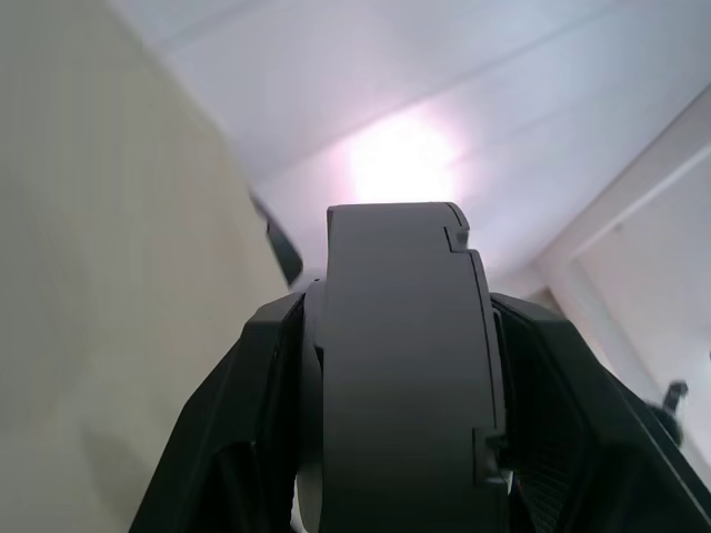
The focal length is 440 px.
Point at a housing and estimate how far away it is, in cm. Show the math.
Pixel: (400, 368)
Endpoints: (321, 367), (500, 367)
Size in the image = 500 - 321 = 179 px
True size ~ 2.9 cm
Distance from the camera = focal length * true size / size in the image = 440 * 2.9 / 179 = 7.1 cm
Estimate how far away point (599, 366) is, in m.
0.07
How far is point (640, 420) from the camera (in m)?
0.06
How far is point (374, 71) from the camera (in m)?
0.83
